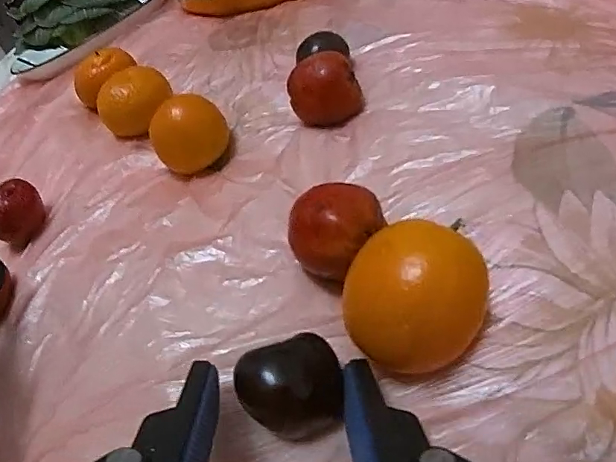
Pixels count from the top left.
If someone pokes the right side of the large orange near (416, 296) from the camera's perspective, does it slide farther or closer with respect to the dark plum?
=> closer
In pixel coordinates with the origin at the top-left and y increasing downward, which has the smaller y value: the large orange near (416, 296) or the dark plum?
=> the large orange
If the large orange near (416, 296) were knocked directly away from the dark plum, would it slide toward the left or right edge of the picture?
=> right
